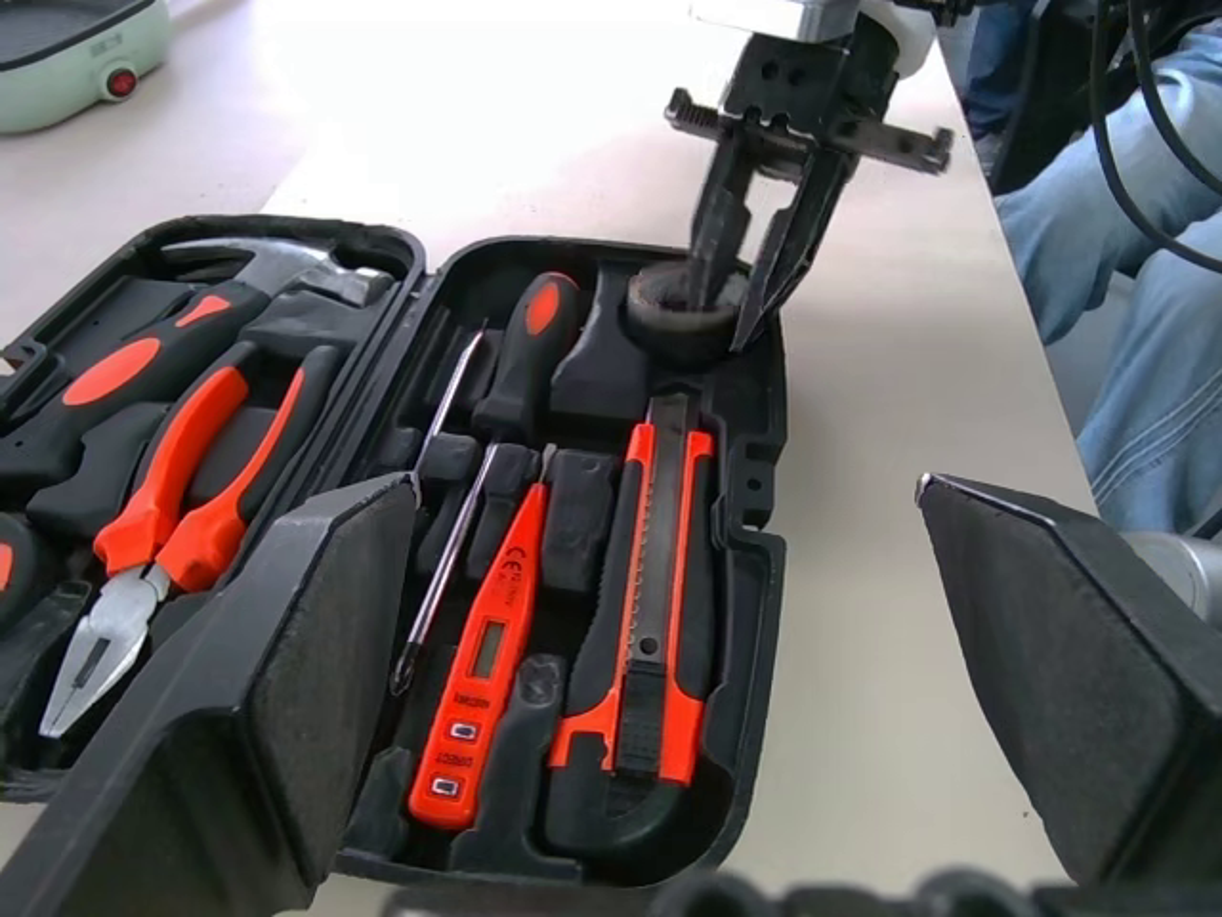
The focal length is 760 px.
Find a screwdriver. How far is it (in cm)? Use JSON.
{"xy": [443, 793], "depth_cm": 18.4}
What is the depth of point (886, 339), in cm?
31.9
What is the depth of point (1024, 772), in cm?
7.7
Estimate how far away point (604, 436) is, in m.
0.275
